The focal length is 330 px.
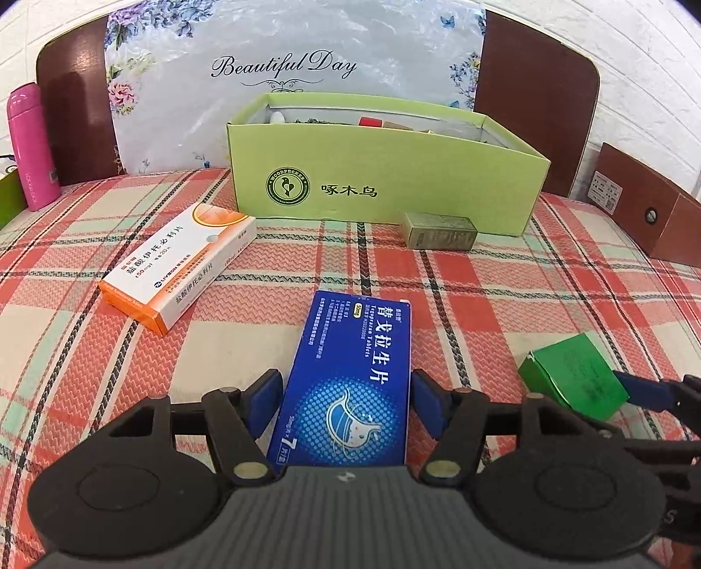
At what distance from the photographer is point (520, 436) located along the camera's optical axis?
0.07m

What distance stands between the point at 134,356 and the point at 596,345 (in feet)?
1.07

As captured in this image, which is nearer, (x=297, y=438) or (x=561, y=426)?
(x=561, y=426)

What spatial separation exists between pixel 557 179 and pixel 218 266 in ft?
1.60

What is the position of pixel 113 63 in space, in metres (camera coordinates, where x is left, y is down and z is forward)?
(0.300, -0.300, 0.254)

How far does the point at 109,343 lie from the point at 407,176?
251 millimetres

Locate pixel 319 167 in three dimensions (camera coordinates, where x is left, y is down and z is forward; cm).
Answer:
(2.1, -10.1, 24.2)

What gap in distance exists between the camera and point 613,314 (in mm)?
225

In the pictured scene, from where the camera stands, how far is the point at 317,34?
0.919 ft

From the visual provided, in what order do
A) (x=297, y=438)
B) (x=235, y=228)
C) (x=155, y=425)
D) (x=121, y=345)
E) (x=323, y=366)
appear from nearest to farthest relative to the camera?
(x=155, y=425), (x=297, y=438), (x=323, y=366), (x=121, y=345), (x=235, y=228)

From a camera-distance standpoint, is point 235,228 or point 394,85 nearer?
point 235,228

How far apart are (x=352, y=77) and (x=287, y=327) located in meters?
0.31

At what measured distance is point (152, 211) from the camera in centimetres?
27.4

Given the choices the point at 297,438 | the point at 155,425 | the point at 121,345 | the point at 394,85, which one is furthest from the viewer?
the point at 394,85

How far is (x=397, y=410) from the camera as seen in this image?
0.420 feet

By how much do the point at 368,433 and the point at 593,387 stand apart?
0.464 feet

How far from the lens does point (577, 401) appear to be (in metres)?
0.14

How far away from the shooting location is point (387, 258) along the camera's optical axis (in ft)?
0.81

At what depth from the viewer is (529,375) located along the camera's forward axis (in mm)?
166

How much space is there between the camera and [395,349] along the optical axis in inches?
6.00

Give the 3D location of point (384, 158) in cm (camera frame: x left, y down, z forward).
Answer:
(-3.0, -10.7, 23.7)

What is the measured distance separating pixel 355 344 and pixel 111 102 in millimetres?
445

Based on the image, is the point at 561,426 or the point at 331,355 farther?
the point at 331,355
